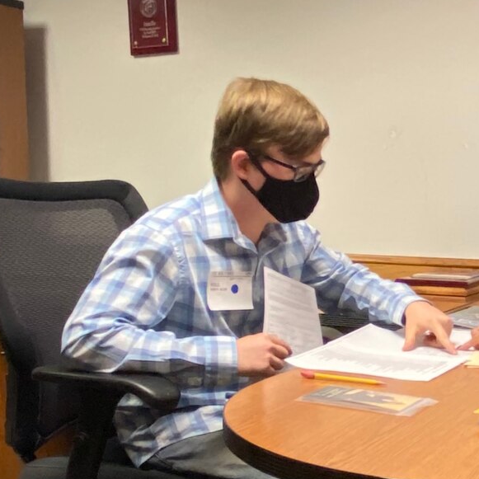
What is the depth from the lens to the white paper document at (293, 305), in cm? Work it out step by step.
Edge pixels: (292, 278), (292, 354)
True size parallel to the image plane ≈ 14.4 cm
Size in the image = 354 - 278 = 76 px
Focal length ≈ 920 px
Distance = focal length × true size / size in the image = 920 × 14.4 / 76 = 174.3 cm
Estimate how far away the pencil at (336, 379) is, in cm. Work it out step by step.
Edge pixels: (300, 373), (382, 382)
True size parallel to the image plane ≈ 13.0 cm
Size in the image = √((382 - 300)² + (382 - 373)²) = 82 px
Distance = focal length × true size / size in the image = 920 × 13.0 / 82 = 145.9 cm
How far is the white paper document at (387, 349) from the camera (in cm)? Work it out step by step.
Edge pixels: (286, 360), (469, 354)
True size parallel to the image plane ≈ 31.1 cm
Size in the image = √((469 - 286)² + (360 - 354)²) = 183 px
Distance = focal length × true size / size in the image = 920 × 31.1 / 183 = 156.3 cm
